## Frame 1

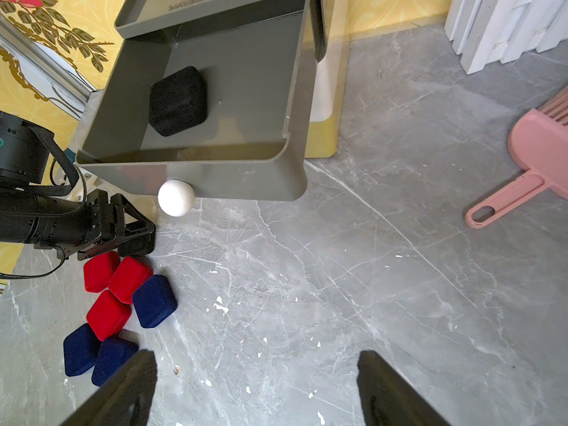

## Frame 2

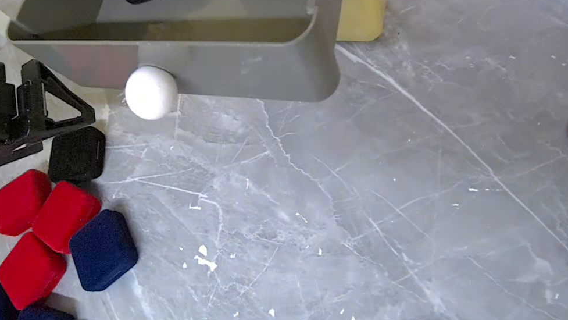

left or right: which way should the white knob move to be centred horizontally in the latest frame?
Right
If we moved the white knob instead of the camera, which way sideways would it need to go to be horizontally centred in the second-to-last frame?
Right
